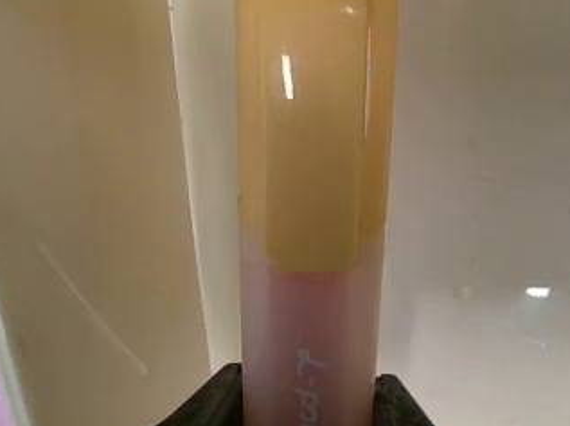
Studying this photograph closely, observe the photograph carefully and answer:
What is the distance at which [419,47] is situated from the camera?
151 millimetres

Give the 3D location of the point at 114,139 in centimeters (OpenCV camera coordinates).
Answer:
(-3.5, -1.5, 15.3)

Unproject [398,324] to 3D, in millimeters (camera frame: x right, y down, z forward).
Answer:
(29, 28, 177)

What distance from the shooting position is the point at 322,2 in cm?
10.4

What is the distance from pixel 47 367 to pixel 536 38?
11.5 centimetres

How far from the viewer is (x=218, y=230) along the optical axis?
0.19 metres

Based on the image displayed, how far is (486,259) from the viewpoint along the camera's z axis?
162 millimetres

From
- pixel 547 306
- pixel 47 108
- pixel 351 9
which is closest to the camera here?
pixel 351 9

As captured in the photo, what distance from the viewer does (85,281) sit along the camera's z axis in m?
0.15

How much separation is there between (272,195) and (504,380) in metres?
0.10

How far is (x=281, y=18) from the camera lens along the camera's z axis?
0.344ft

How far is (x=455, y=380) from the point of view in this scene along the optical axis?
17.7 cm

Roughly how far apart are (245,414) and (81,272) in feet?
0.15

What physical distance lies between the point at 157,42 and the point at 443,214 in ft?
0.24

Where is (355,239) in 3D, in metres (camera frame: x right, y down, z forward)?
(0.011, 0.004, 0.111)

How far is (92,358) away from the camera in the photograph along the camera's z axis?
150 mm

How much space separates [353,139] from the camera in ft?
0.35

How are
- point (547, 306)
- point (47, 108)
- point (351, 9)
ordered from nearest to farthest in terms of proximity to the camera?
point (351, 9) → point (47, 108) → point (547, 306)

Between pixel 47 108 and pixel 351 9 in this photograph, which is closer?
pixel 351 9

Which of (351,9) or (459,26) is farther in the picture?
(459,26)

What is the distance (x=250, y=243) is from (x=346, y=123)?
0.03 metres

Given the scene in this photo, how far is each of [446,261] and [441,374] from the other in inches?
1.28

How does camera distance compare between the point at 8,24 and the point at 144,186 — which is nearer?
the point at 8,24
